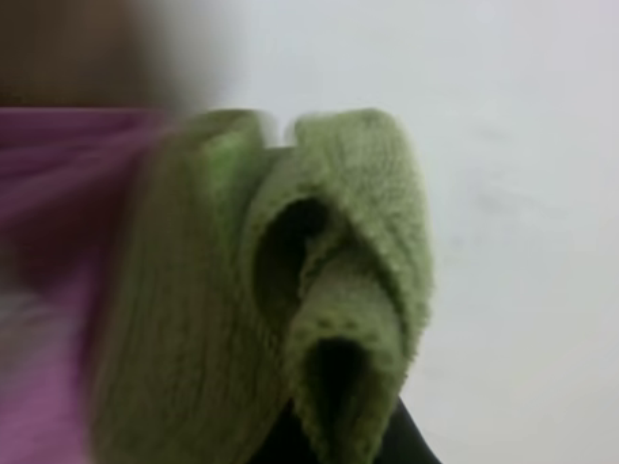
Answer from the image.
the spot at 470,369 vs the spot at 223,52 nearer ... the spot at 223,52
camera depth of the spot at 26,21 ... 14.6 cm
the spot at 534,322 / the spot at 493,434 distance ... 11.6 cm
